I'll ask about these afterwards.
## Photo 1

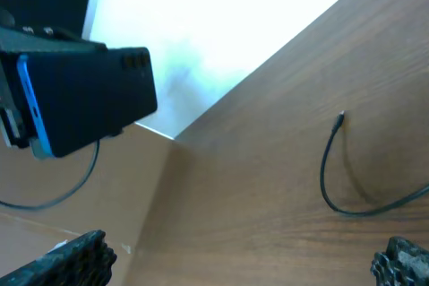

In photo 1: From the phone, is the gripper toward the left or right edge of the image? Right.
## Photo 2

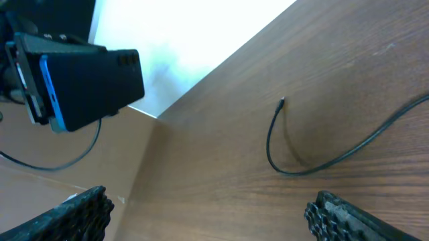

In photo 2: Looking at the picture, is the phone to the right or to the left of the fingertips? Left.
